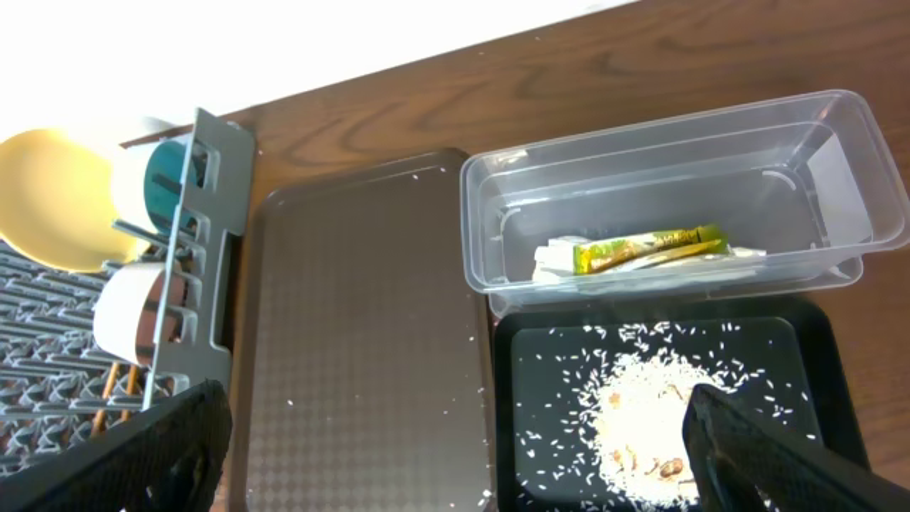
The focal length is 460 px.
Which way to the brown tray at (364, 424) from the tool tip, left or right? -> left
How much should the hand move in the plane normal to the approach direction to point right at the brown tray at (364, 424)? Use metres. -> left by 0.091 m, down by 0.289 m
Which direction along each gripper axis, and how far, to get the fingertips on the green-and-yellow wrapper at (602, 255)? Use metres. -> right by 0.138 m, down by 0.107 m, forward by 0.316 m
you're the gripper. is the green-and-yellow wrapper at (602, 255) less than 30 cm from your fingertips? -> no
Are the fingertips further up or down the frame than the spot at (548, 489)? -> up
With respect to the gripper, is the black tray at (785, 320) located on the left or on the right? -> right
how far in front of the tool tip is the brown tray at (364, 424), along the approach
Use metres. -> approx. 0.289 m
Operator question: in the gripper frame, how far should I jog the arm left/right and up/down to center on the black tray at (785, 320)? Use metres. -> right by 0.287 m, down by 0.145 m
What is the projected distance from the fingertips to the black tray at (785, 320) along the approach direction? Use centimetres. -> approx. 26.5 cm
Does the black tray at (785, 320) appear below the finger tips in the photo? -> no
